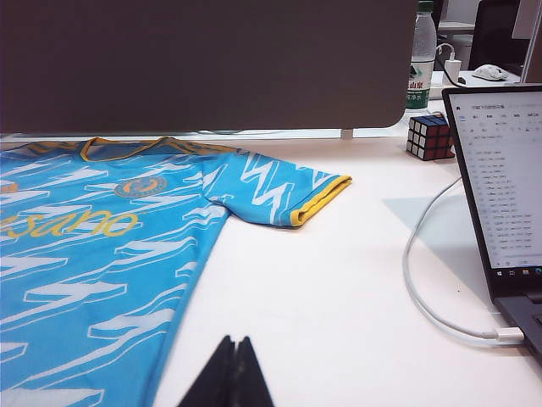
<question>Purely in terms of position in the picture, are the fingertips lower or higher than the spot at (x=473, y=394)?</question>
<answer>higher</answer>
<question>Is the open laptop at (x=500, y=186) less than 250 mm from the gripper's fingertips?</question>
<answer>no</answer>
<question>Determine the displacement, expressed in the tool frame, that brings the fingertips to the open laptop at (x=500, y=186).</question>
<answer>right: 204 mm, down: 86 mm, forward: 244 mm</answer>
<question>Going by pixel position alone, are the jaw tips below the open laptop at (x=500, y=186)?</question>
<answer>yes</answer>
